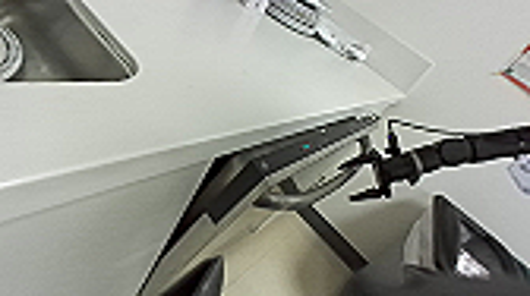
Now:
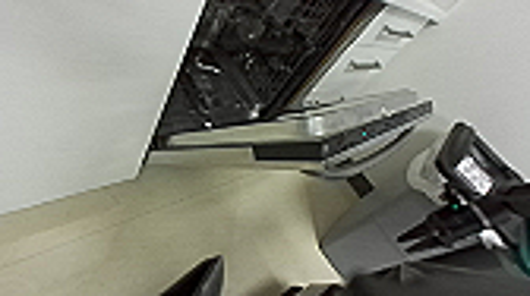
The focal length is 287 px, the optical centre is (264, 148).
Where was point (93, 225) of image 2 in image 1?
out of view
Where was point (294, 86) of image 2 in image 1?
hidden
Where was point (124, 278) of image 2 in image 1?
out of view
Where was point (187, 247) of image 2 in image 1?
out of view
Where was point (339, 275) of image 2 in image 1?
out of view
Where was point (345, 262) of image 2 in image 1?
out of view
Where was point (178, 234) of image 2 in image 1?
out of view
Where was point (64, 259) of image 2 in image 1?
out of view
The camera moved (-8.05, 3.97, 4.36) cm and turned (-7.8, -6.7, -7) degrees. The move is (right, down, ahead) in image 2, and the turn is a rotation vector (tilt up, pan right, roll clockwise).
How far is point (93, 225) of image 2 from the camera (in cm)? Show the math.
In image 1: out of view, so can't triangulate
Depth by eye ≈ 87.3 cm
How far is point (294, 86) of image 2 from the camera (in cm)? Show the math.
In image 1: hidden, so can't triangulate
Depth by eye ≈ 108.0 cm
